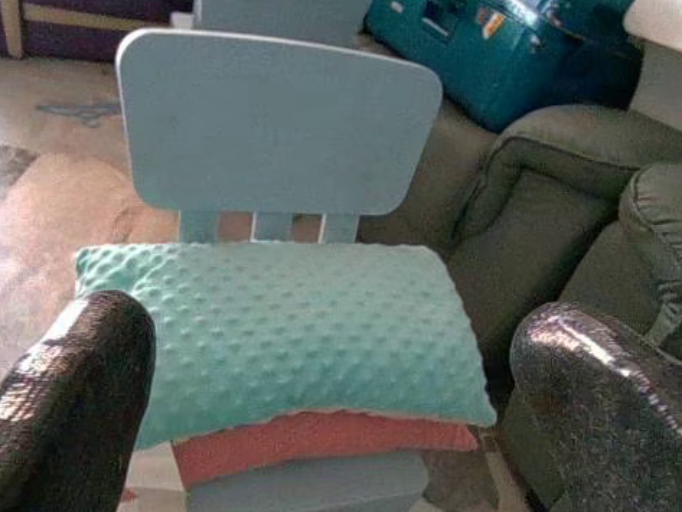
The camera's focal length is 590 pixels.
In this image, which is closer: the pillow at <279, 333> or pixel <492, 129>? The pillow at <279, 333>
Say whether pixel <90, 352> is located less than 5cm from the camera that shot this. No
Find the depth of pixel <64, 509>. 6.3cm
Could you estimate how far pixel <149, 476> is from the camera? 49.0cm
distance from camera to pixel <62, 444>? 6.2cm
